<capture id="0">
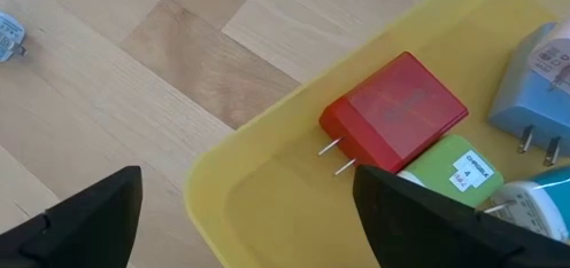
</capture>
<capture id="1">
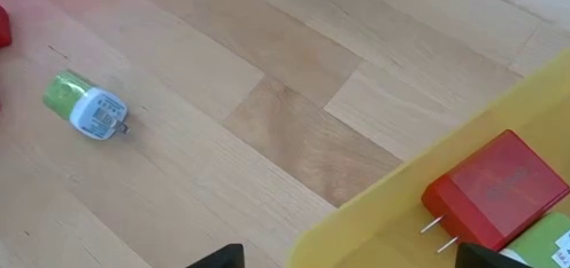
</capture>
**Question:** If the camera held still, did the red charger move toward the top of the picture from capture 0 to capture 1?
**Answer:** no

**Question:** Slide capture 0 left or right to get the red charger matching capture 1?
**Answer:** right

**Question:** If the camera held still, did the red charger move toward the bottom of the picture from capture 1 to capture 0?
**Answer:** no

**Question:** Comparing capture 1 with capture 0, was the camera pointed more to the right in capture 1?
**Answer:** no

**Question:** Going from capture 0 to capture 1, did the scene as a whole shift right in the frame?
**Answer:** yes

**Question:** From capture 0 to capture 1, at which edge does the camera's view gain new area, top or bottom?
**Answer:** top

